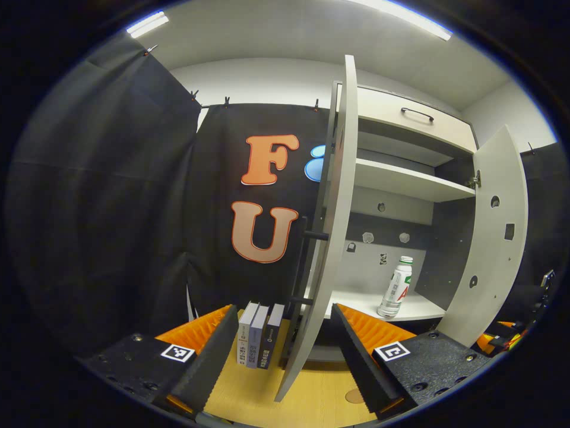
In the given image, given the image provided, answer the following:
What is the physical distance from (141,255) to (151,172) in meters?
0.390

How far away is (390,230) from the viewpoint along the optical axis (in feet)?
2.211

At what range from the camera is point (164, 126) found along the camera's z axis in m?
0.661

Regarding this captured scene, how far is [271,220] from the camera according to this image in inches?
35.06

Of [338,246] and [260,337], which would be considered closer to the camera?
[338,246]

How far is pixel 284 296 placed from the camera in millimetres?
858

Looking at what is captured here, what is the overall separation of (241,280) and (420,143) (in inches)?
40.70

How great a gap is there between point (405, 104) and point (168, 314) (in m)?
1.411

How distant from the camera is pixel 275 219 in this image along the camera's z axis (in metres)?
0.889

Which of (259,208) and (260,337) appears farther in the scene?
(259,208)

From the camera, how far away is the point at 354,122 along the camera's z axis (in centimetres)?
19.7

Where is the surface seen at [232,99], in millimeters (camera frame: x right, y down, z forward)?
(-353, -875, 1027)

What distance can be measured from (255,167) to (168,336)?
36.37 inches

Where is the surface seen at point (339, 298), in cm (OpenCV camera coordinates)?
(18.1, 31.7, 55.7)

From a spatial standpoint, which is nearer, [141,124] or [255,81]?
[141,124]

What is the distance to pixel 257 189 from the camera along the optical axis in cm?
91.1

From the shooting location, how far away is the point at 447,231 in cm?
51.9

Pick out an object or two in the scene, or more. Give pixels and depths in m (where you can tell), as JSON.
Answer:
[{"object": "bottle", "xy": [396, 286], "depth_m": 0.405}, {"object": "cabinet", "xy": [411, 119], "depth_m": 0.422}, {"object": "bench", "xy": [316, 398]}]
